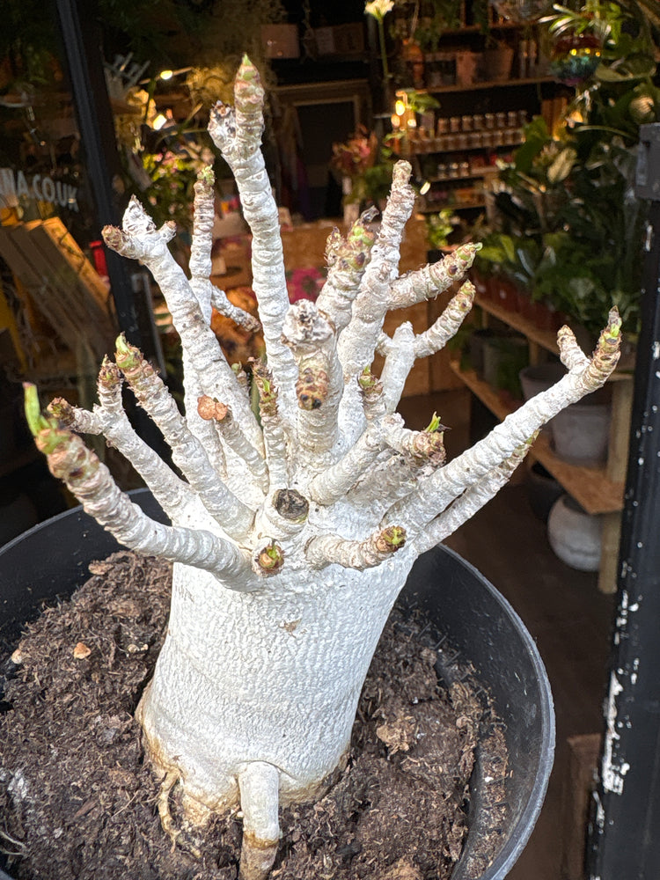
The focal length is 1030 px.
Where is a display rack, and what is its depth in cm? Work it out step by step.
Position in the image: (570, 476)
Opposite edges: (480, 297), (615, 587)
Span in the image = √((615 − 480)² + (587 − 297)²) = 320 px
Physical span ≈ 53.1 cm
Distance from the camera = focal length × physical span ÷ span in the image = 1030 × 53.1 ÷ 320 = 170.9 cm
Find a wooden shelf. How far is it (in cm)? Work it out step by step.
Position in the image: (562, 472)
Opposite edges: (451, 366), (619, 510)
Span in the image = √((619 − 451)² + (510 − 366)²) = 221 px
Physical span ≈ 36.8 cm
Distance from the camera = focal length × physical span ÷ span in the image = 1030 × 36.8 ÷ 221 = 171.5 cm
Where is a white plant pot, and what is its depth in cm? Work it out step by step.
Position in the image: (575, 535)
Opposite edges: (559, 498), (591, 570)
Span in the image = √((591 − 559)² + (570 − 498)²) = 79 px
Physical span ≈ 13.7 cm
Distance from the camera = focal length × physical span ÷ span in the image = 1030 × 13.7 ÷ 79 = 178.6 cm
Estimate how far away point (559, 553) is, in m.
1.798
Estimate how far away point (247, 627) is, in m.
0.815
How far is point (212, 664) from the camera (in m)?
0.832
